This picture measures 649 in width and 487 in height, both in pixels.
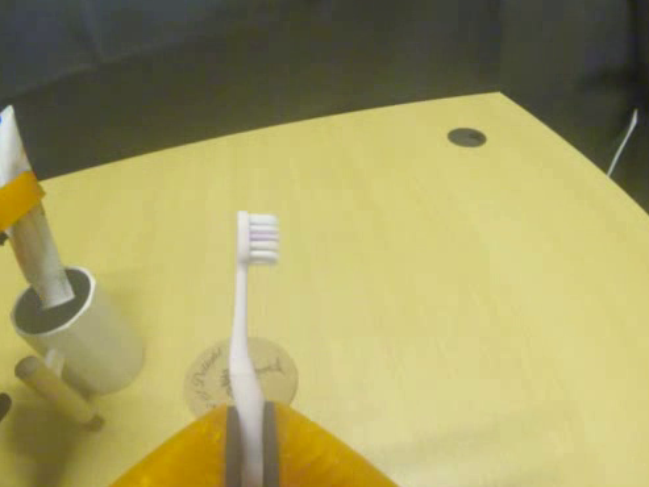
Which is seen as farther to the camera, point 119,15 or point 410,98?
point 410,98

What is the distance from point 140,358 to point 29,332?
0.091 m

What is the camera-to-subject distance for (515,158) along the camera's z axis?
18.92 inches

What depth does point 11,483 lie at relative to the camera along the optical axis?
20.1 cm

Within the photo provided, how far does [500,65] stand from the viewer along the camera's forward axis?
0.585 metres

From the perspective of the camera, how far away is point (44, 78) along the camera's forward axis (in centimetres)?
53.2

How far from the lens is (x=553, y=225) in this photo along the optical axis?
0.379 meters

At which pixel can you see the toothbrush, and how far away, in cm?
(245, 377), 15.0 cm

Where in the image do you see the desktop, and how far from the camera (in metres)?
(485, 300), 0.321 metres

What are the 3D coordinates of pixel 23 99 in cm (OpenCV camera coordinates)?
(-50.3, -28.4, 54.6)

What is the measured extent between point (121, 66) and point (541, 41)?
66.1cm

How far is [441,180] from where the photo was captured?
18.10 inches

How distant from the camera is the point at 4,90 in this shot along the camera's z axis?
0.525 meters

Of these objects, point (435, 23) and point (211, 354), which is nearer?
point (211, 354)

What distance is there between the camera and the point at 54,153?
626mm

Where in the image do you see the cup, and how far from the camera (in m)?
[79,337], 0.234 m

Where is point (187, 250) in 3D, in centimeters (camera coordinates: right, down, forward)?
(-13.8, 0.9, 41.1)

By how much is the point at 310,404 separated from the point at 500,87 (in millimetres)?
618

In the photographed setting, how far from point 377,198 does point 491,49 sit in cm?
38.1

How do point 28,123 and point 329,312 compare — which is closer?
point 329,312
